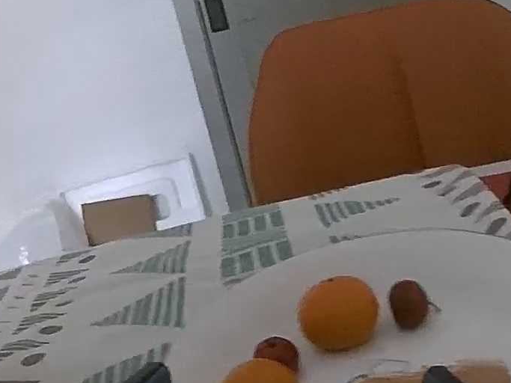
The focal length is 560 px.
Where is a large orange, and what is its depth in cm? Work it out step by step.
Location: (337, 311)
Opposite edges: (301, 329), (376, 299)
Apparent size = sqrt((376 - 301)^2 + (329 - 299)^2) = 81 px
True size ≈ 4.2 cm
Distance from the camera = focal length * true size / apparent size = 560 * 4.2 / 81 = 29.0 cm
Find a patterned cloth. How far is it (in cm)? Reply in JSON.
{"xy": [71, 325], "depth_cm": 39.5}
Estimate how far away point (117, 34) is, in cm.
157.5
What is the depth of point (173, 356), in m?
0.266
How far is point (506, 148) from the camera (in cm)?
73.8
